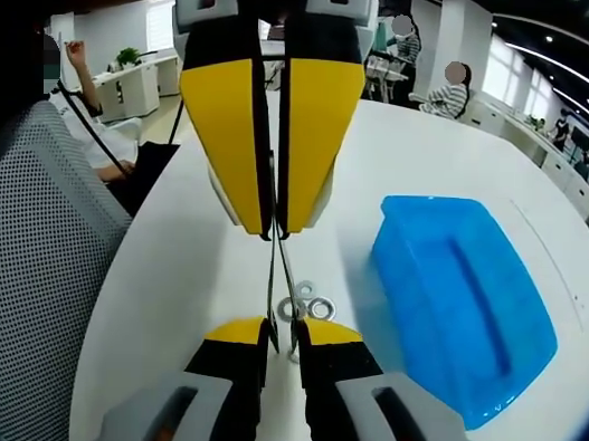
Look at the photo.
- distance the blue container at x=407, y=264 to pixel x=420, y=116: 63.2 cm.
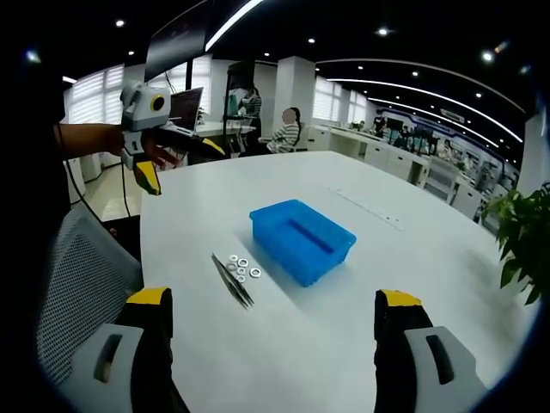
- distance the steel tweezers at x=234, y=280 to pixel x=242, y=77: 200.0 cm.
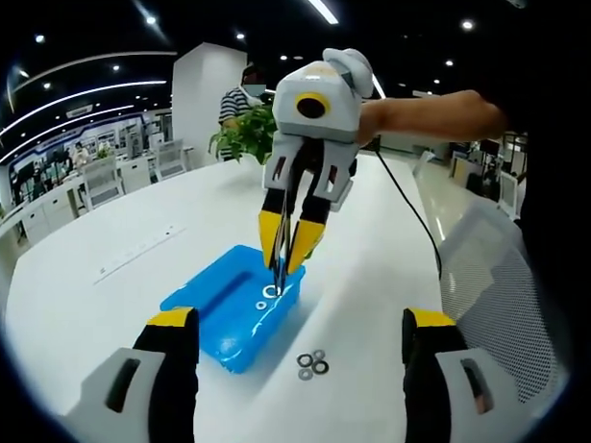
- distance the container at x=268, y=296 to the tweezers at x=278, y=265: 13.6 cm.
